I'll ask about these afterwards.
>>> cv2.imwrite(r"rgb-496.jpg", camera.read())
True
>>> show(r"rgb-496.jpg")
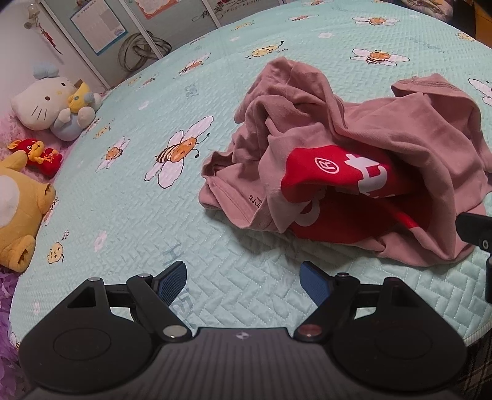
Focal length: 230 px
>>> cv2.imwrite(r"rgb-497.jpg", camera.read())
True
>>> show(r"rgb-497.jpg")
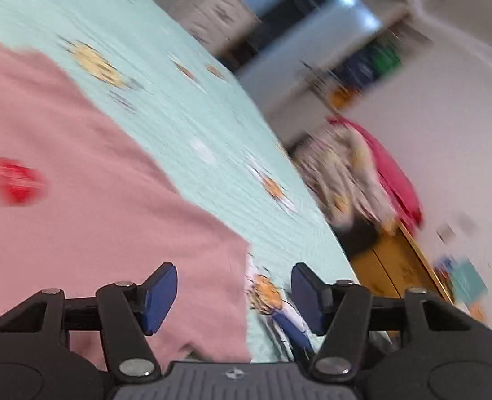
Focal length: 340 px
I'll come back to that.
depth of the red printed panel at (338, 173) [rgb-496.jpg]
About 0.150 metres.
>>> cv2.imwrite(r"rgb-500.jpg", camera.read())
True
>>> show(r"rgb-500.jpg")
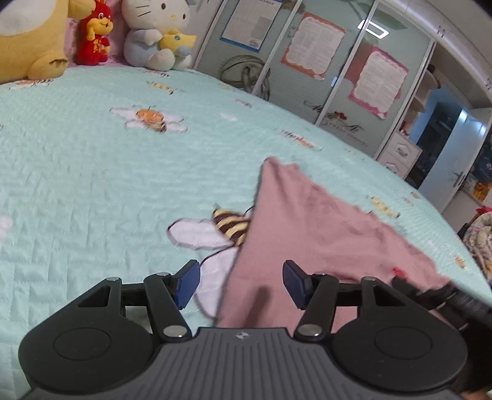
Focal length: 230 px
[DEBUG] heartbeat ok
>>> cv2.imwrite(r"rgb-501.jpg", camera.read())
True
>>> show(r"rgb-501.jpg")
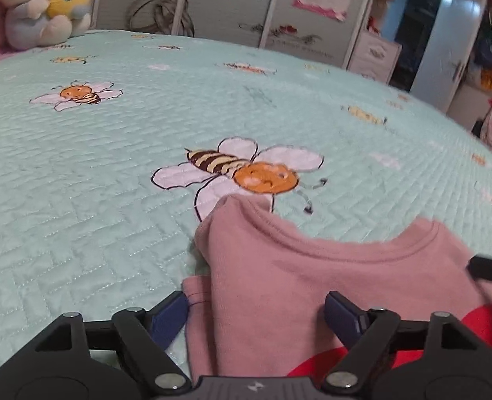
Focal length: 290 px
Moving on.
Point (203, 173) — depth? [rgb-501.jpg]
About 0.261 metres.
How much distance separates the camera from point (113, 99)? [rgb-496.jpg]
About 1.108 metres.
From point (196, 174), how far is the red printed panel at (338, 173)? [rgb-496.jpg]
About 0.285 metres.
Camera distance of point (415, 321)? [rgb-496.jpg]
About 0.051 metres.
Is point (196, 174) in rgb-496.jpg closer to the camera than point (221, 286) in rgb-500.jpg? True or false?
False.
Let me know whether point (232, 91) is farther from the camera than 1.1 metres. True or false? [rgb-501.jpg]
False.
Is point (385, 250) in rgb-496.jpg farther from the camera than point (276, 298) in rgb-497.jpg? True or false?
False.
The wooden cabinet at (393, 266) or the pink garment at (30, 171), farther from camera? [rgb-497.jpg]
The wooden cabinet.
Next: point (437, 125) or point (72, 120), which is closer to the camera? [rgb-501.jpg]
Point (72, 120).
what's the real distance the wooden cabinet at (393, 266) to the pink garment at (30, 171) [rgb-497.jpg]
About 1.517 metres.
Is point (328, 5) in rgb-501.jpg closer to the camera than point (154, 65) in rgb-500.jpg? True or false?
False.
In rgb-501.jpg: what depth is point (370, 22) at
About 1.976 metres.
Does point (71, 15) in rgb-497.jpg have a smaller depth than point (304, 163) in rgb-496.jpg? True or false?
False.
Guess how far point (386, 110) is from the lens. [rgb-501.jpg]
About 0.746 metres.
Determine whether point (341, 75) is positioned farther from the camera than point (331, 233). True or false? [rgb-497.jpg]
True.
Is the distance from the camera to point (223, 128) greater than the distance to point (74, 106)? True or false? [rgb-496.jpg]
False.
